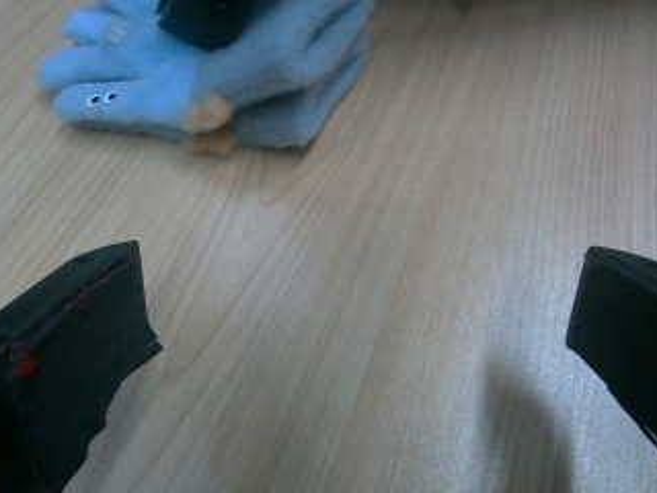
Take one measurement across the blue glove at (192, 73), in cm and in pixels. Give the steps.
Physical size ≈ 12.6 cm
Edge pixels: (40, 73), (356, 73)
Size in the image = 356 − 40 = 316 px
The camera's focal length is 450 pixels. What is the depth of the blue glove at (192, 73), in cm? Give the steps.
Distance from the camera = focal length × physical size ÷ size in the image = 450 × 12.6 ÷ 316 = 17.9 cm
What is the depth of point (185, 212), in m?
0.146
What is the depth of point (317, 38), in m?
0.136
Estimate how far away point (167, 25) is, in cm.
15.4
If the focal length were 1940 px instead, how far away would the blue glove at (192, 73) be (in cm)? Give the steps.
Distance from the camera = focal length × physical size ÷ size in the image = 1940 × 12.6 ÷ 316 = 77.4 cm
